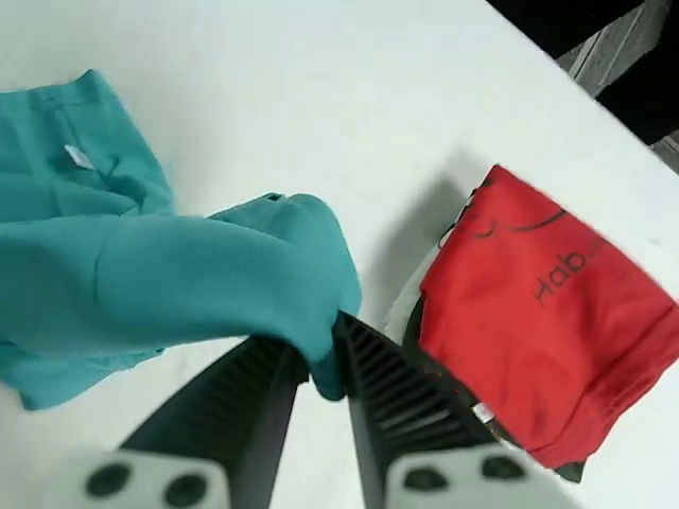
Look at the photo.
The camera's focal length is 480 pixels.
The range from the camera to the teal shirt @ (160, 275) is 4.7 in.
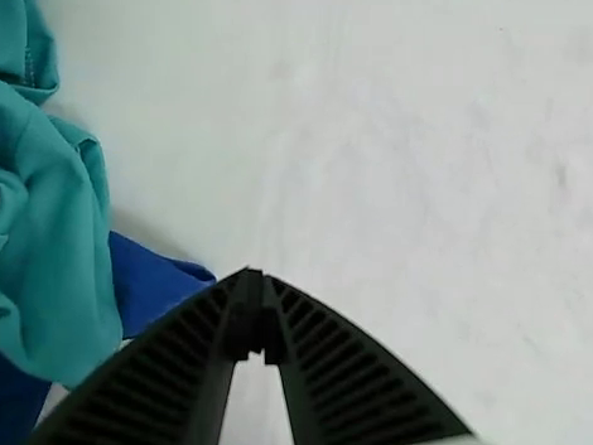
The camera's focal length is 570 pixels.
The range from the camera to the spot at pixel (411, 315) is 9.8 in.
